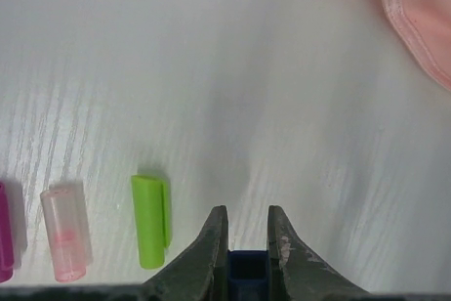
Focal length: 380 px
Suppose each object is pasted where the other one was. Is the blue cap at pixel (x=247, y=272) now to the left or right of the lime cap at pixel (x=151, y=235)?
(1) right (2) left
(2) left
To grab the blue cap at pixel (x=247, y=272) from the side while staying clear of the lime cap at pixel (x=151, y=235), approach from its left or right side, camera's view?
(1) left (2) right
(2) right
